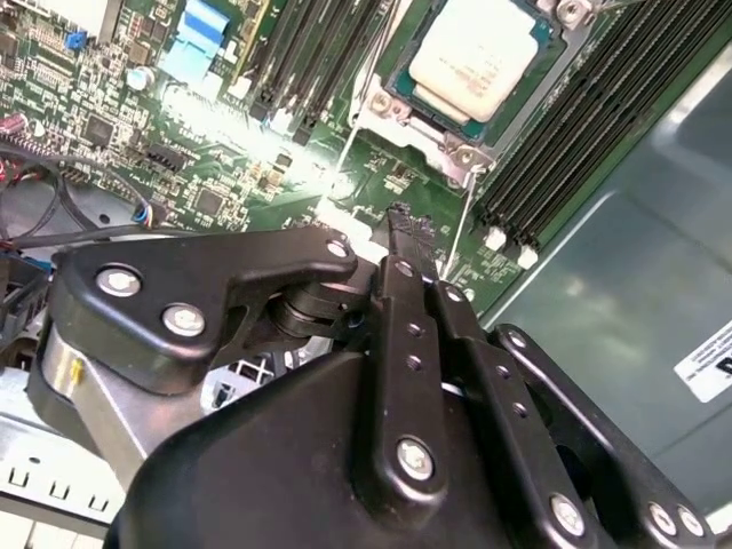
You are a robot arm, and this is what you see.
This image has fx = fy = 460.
Estimate depth: the surface at [303, 471]. Measure in inches. Number only.
Answer: 2.4
ok so the surface at [303, 78] and the surface at [699, 394], which one is further away from the camera in this shot
Answer: surface at [303, 78]
Which has the larger depth value, the surface at [569, 178] or the surface at [652, 231]?
Answer: surface at [569, 178]
distance camera the surface at [477, 173]
Measure in inches. Number only.
Answer: 8.5
Tell me how far it is between the surface at [569, 178] and the surface at [477, 173]. Measure in inches. Number only.
Answer: 1.8
